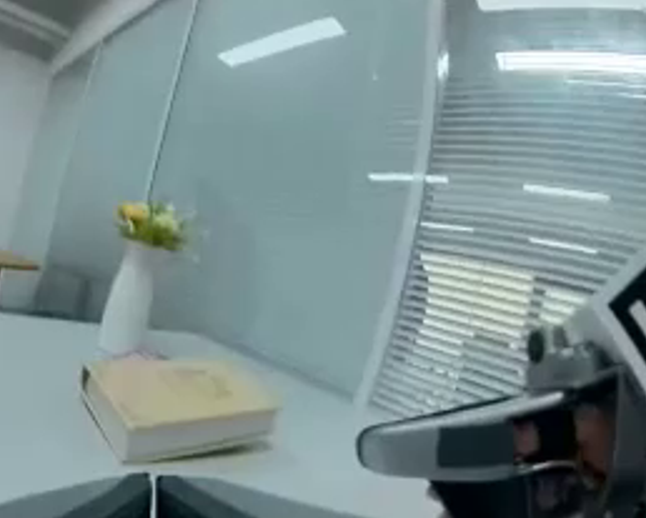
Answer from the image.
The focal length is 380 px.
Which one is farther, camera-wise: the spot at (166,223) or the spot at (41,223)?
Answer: spot at (41,223)
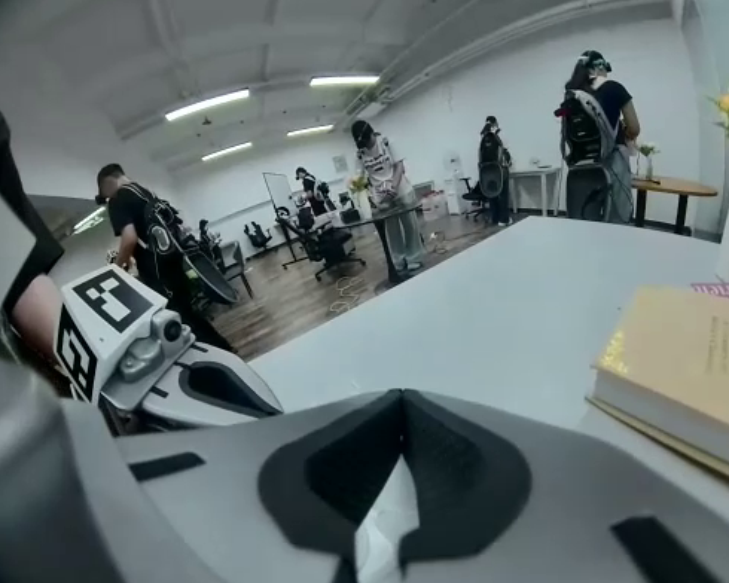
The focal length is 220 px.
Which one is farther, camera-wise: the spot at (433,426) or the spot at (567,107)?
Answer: spot at (567,107)
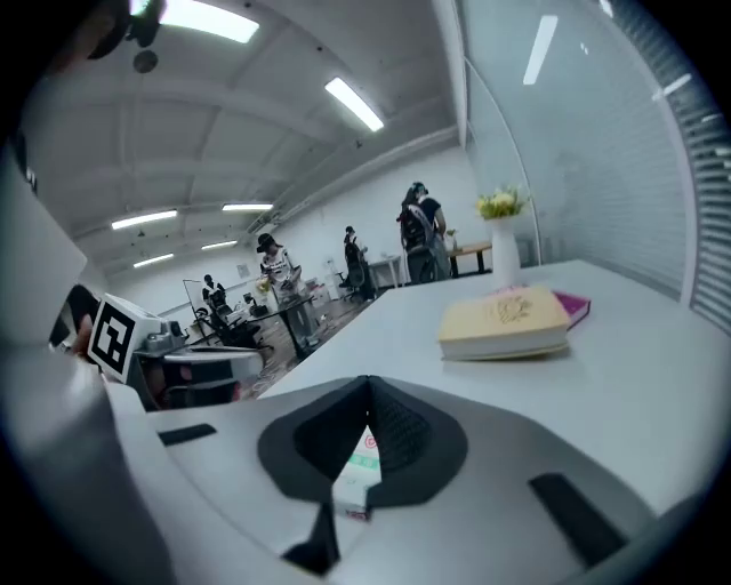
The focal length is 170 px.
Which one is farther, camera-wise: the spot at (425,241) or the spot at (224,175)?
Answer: spot at (224,175)
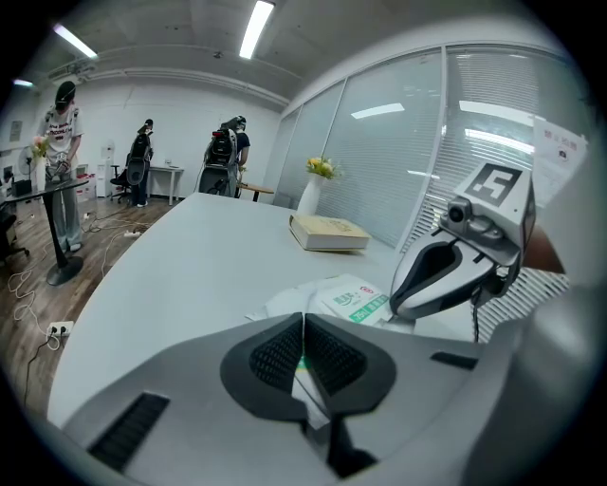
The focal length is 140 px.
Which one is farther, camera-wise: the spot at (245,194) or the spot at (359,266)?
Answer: spot at (245,194)
